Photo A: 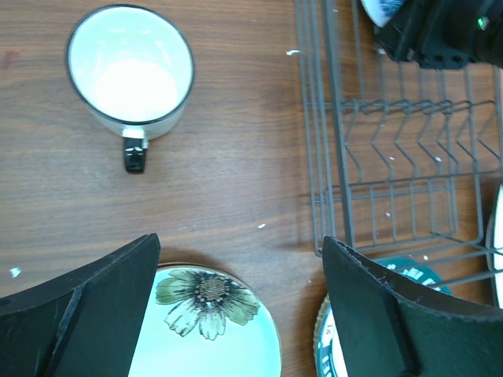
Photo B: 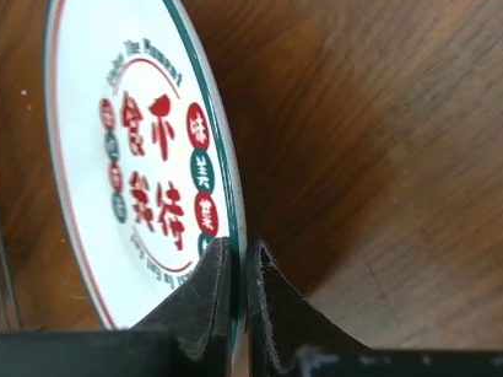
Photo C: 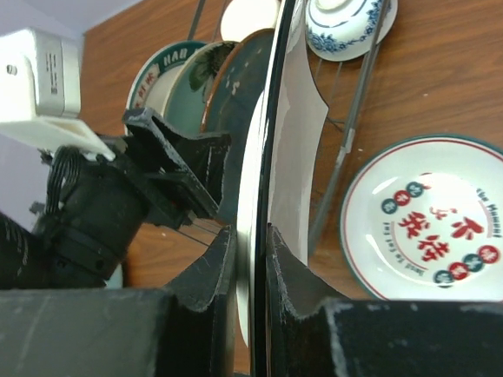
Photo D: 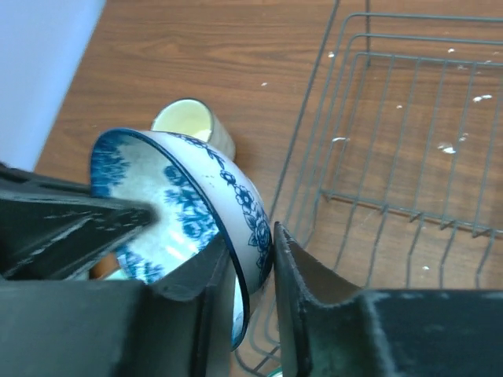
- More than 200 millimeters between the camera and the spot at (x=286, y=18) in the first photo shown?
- Yes.
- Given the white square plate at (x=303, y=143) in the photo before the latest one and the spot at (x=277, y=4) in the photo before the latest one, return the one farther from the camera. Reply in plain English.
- The more distant is the spot at (x=277, y=4) in the photo before the latest one.
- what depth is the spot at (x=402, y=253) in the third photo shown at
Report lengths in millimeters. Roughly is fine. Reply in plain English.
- Roughly 384 millimeters.
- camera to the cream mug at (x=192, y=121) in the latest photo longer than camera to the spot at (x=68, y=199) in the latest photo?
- Yes.
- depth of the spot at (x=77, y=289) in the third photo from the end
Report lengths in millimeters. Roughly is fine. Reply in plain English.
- Around 306 millimeters.
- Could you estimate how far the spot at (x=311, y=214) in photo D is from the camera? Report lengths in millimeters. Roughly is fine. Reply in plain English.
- About 391 millimeters.
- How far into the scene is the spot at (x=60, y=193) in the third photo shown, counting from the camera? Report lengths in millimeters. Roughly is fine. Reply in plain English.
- I'd estimate 216 millimeters.
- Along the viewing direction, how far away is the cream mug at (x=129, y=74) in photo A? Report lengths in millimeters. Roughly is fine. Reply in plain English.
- Estimated at 288 millimeters.
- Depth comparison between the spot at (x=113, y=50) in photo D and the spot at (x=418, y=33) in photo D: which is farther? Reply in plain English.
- The spot at (x=113, y=50) in photo D.
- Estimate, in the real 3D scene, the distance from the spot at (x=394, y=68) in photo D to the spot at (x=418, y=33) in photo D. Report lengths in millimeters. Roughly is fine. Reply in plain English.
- Around 60 millimeters, point to point.
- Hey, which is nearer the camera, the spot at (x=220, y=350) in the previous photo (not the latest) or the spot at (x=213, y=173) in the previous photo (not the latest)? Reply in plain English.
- The spot at (x=220, y=350) in the previous photo (not the latest) is in front.
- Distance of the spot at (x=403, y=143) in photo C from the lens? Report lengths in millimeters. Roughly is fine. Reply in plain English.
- The camera is 385 millimeters from the spot at (x=403, y=143) in photo C.
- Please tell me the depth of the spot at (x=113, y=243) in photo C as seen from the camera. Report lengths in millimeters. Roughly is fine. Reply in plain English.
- It's 220 millimeters away.
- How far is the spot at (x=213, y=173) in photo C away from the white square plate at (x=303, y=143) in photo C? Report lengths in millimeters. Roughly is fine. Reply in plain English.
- Just about 103 millimeters.
